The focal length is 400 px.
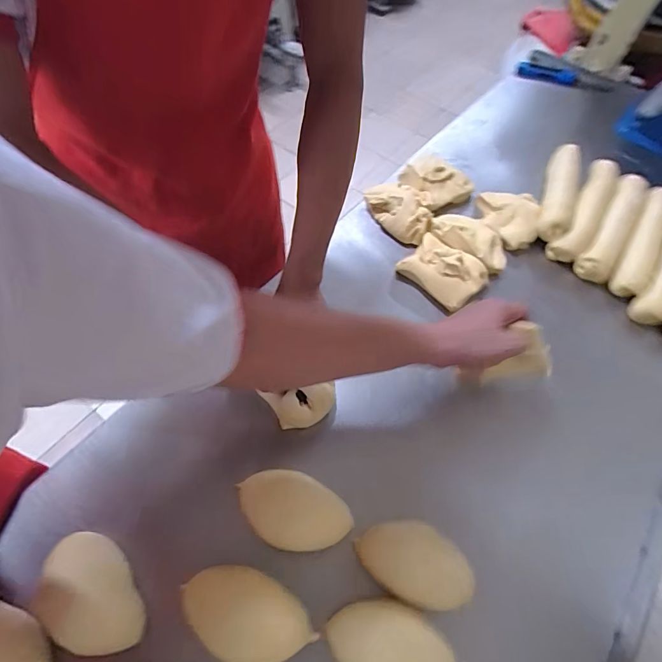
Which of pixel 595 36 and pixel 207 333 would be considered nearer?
pixel 207 333

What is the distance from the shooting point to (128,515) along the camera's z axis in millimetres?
469

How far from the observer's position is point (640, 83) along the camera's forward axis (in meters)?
1.060

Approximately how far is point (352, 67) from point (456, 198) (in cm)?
30.0

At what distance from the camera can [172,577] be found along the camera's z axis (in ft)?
1.424

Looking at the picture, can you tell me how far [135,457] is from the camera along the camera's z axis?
50.5cm

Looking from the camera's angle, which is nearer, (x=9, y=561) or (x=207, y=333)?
(x=207, y=333)

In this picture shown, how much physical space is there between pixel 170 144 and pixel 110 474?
406mm

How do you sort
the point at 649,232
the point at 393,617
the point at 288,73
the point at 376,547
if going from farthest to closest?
the point at 288,73
the point at 649,232
the point at 376,547
the point at 393,617

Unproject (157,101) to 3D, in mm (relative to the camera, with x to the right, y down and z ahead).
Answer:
(-184, -243, 422)

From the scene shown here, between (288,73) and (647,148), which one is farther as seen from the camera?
(288,73)

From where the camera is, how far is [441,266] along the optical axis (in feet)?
2.083

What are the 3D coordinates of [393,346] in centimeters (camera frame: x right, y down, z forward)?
(6.4, 1.6, 41.2)

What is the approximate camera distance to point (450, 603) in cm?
40.1

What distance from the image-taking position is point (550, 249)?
70.3 centimetres

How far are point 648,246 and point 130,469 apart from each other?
0.898 meters

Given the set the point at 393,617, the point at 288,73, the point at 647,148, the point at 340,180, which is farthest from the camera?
the point at 288,73

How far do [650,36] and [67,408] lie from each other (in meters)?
1.672

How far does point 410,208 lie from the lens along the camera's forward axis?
0.699 meters

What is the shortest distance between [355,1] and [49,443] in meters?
0.665

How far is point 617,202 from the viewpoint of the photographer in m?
0.744

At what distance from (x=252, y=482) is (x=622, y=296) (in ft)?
2.185

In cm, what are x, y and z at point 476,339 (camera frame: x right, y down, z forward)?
(15.5, 0.9, 42.4)
